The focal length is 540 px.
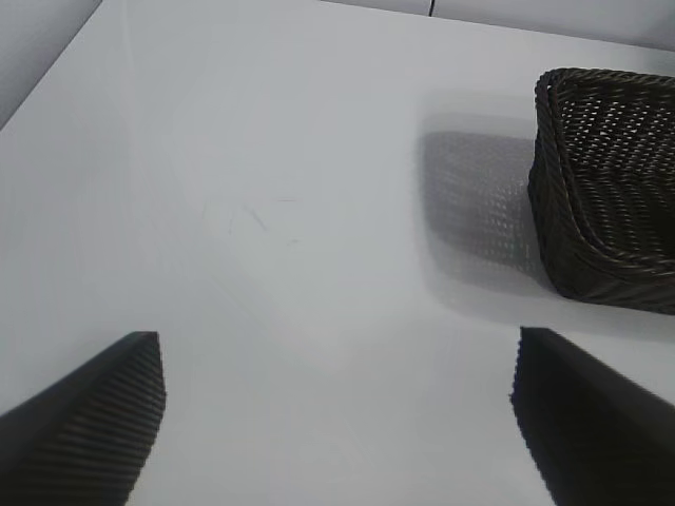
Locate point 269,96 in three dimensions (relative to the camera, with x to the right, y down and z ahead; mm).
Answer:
(-74, -142, 545)

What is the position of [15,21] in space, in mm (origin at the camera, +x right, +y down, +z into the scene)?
(-319, -212, 534)

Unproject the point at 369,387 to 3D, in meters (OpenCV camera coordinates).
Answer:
(0.017, 0.099, 0.364)

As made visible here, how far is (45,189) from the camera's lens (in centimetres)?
44.1

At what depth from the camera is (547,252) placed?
0.43 meters

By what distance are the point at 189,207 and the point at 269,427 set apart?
0.641 ft

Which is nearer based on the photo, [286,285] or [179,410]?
[179,410]

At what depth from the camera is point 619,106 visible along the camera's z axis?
45.4cm

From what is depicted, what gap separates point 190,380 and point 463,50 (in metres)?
0.47

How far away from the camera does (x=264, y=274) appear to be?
412 mm

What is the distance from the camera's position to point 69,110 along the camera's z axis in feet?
1.65

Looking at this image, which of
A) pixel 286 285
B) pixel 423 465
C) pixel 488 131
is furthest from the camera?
pixel 488 131

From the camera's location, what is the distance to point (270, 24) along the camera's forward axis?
0.62 meters

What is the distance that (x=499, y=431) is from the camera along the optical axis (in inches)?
13.97

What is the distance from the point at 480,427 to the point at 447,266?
0.13m

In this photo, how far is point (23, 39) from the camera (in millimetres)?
547

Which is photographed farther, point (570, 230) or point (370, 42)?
point (370, 42)

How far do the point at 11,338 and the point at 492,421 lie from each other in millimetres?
319

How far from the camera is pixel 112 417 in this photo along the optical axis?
94 millimetres

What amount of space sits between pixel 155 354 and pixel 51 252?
33.8 cm

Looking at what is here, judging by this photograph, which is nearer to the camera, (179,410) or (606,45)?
(179,410)

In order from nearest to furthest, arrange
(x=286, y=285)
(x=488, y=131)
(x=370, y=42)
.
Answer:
(x=286, y=285) < (x=488, y=131) < (x=370, y=42)

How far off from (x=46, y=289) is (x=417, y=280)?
0.878 feet
